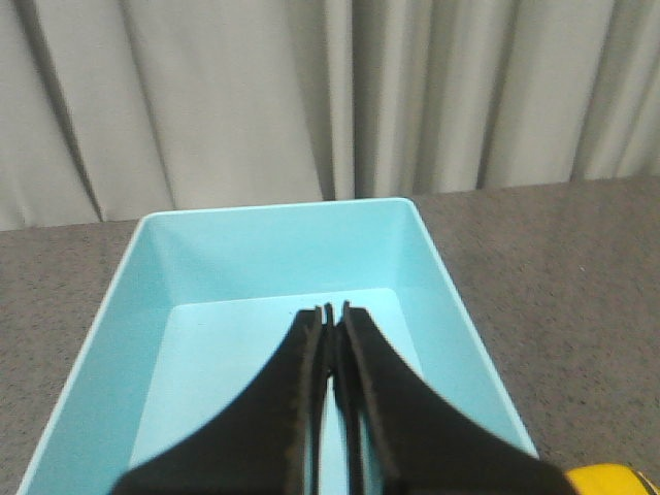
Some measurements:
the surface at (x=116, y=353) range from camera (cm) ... 33.4
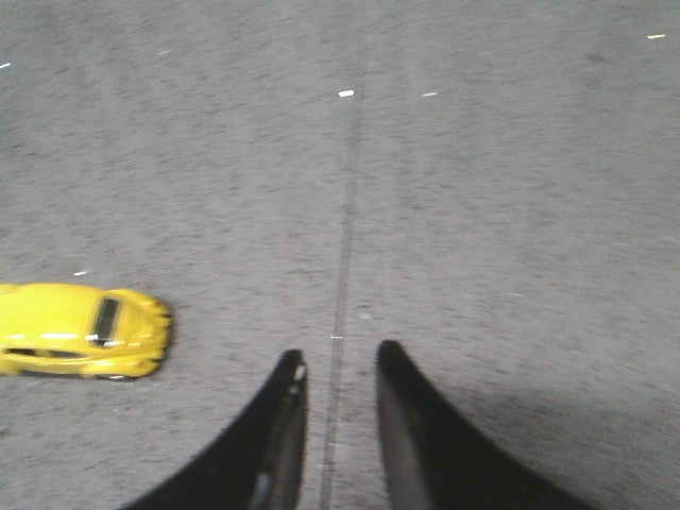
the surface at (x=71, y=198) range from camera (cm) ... 34.2
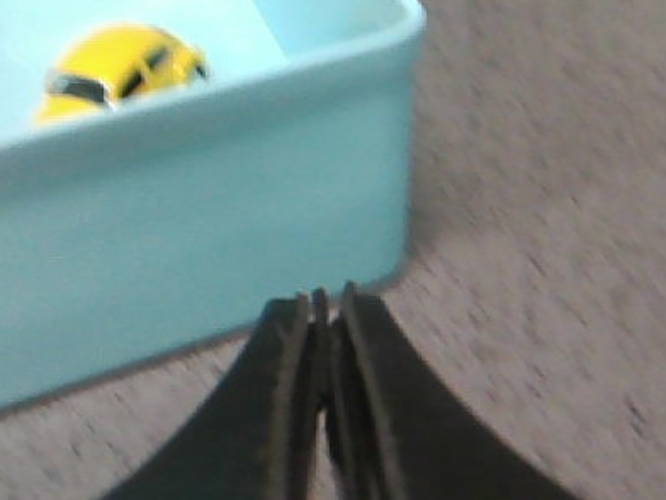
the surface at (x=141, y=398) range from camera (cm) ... 27.4
